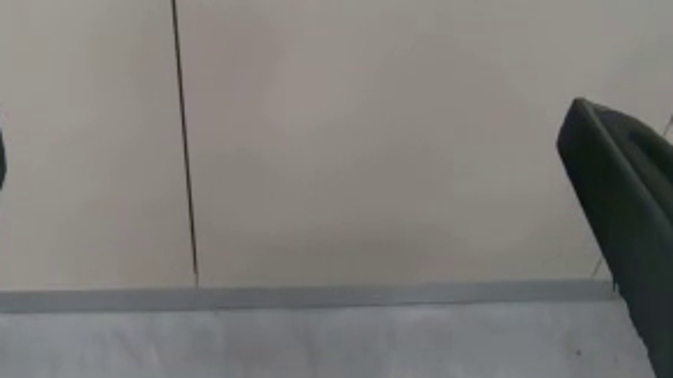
How far off is pixel [91, 197] from whoever took this picture in meters? Tell me briefly. The depth of pixel [91, 197] is 0.642 m.
What distance separates pixel [328, 316] from the camera in meters? Tell me briefly. Seen from the camera, pixel [328, 316] lies at a depth of 0.868 m.
Pixel [286, 346] — depth in meters? Tell me briefly. The camera is separated from pixel [286, 346] by 0.832 m.
Do you think pixel [289, 199] or pixel [404, 344] is closer to the camera? Tell me briefly. Between pixel [404, 344] and pixel [289, 199], the nearer to the camera turns out to be pixel [289, 199].
From the camera, how far is pixel [296, 51] in meters? Tell me briefly. Looking through the camera, pixel [296, 51] is about 0.566 m away.
What's the camera depth reading for pixel [81, 372] in meters? Tell me briefly. From the lens, pixel [81, 372] is about 0.777 m away.
Any idea how far pixel [286, 346] is from pixel [404, 344] in meters? Tell me briefly. From pixel [286, 346] to pixel [404, 344] it is 0.129 m.
